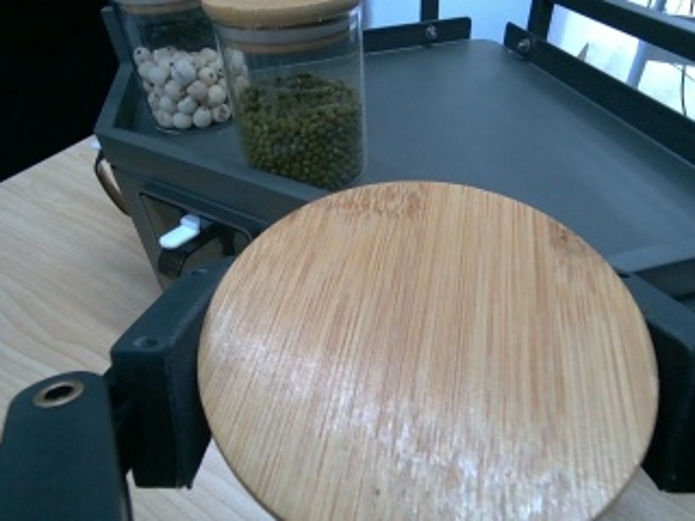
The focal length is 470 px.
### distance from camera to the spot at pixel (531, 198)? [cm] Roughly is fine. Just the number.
22

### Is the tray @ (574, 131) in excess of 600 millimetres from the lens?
no

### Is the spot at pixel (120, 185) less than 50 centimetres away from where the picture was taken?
yes

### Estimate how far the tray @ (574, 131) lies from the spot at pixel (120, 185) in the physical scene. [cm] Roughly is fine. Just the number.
26

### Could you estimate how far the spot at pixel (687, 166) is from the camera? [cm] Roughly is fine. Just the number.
23

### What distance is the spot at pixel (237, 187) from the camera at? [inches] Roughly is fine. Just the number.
8

